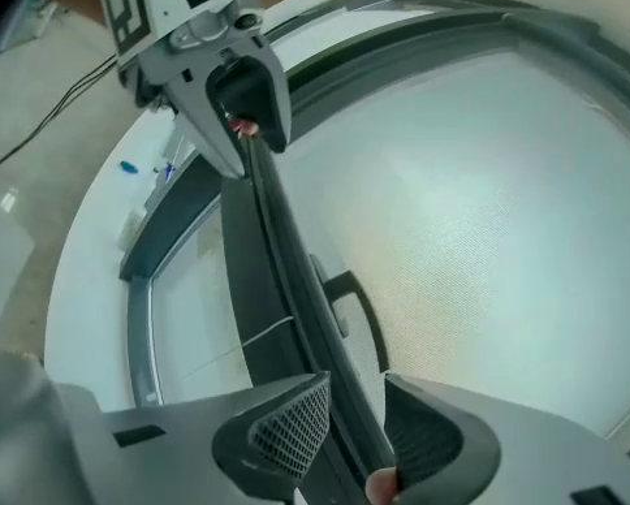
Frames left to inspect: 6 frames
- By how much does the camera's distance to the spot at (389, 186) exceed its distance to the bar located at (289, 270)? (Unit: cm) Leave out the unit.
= 4.7
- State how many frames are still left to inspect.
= 6 frames
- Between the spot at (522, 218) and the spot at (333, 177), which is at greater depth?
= spot at (333, 177)
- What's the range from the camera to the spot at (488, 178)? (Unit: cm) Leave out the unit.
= 20.8
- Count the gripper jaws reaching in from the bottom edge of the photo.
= There are two gripper jaws at the bottom.
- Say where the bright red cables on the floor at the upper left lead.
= Those cables are black, not red.
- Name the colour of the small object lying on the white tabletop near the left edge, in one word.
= Blue
